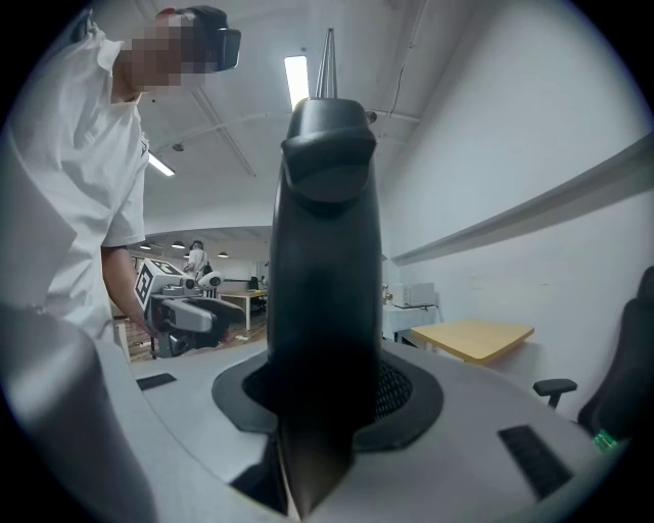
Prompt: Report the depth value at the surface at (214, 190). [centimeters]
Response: 295.8 cm

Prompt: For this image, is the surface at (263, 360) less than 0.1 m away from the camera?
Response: yes

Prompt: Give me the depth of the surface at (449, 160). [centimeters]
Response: 120.3 cm

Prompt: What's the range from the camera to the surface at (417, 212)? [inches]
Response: 76.2 in

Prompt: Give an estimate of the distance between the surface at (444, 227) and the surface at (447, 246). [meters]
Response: 0.227 m

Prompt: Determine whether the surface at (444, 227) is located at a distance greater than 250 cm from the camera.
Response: no

